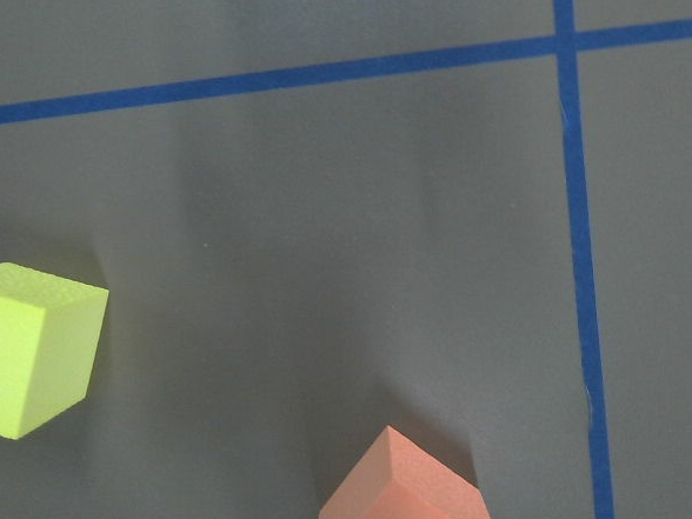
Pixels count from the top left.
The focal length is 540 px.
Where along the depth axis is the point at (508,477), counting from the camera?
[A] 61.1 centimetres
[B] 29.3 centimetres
[B]
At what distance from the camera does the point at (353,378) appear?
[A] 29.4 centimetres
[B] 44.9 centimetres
[A]
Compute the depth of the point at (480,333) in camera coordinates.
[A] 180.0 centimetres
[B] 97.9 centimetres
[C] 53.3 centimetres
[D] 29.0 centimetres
[D]
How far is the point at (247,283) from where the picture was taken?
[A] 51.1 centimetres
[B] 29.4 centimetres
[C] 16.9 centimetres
[B]
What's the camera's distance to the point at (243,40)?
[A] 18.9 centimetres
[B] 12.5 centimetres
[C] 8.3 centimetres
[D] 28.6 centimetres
[D]
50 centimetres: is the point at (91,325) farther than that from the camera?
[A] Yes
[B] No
[B]
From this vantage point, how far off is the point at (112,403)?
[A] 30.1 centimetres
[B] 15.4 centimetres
[A]
